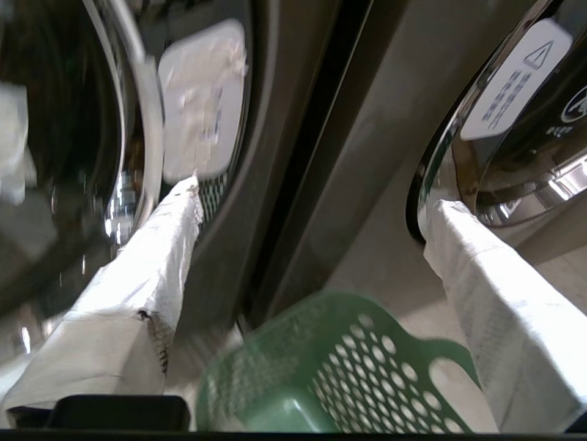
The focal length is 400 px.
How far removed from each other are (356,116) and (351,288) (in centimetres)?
31.5

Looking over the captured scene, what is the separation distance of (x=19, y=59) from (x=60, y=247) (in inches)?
5.35

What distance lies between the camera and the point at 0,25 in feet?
0.528

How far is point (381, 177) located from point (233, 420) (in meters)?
0.456

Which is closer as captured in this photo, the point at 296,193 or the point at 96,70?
the point at 96,70

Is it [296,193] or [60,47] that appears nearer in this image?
[60,47]

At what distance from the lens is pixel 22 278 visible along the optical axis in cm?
27.2

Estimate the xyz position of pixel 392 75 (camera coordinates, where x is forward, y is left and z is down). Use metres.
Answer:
(0.294, -0.072, -0.107)

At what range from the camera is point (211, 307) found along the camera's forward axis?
1.536 feet

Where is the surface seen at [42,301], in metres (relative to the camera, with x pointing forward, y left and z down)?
(0.286, 0.187, 0.060)

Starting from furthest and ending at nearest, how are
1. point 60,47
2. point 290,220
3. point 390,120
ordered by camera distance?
point 290,220, point 390,120, point 60,47

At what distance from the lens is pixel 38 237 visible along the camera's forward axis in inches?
10.00

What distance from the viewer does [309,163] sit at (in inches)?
14.10

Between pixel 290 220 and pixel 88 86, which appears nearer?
pixel 88 86

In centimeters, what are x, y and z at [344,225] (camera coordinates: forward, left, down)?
(43.9, -5.5, 0.5)

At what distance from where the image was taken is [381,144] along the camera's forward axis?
35.3 centimetres

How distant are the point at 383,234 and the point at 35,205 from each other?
0.368 m

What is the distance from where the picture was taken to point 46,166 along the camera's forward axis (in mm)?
220

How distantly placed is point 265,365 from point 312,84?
0.407 metres

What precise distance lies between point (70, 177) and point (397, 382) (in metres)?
0.435

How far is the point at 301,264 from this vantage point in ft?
1.536

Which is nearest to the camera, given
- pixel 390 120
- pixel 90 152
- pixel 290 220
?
pixel 90 152

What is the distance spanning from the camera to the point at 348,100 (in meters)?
0.309
